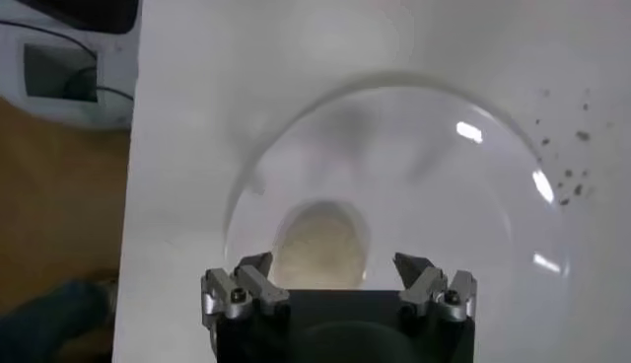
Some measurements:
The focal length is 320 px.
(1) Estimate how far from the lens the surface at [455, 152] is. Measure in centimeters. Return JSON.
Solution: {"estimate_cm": 29.3}
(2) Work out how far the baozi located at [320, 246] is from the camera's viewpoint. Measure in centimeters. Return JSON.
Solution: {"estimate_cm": 28.9}
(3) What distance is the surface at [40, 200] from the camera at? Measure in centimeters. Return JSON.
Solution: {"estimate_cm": 98.8}
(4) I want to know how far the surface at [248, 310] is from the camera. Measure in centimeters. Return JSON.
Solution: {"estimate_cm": 14.5}
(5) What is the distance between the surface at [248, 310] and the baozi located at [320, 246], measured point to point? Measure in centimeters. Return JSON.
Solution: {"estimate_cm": 14.8}
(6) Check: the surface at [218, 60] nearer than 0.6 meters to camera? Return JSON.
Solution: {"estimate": true}
